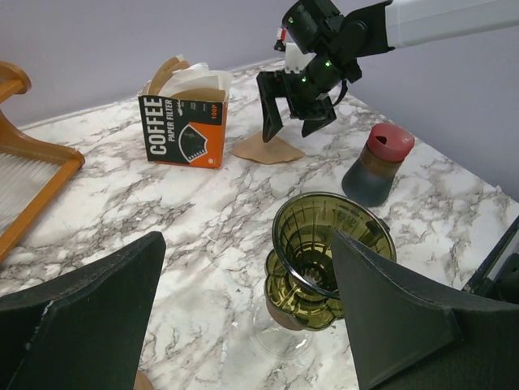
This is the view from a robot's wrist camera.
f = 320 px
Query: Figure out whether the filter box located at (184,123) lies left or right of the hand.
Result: Left
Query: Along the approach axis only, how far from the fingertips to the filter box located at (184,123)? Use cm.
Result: Around 35.3 cm
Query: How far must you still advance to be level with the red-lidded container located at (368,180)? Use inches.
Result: Around 11.7 in
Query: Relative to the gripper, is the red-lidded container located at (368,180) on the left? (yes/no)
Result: No
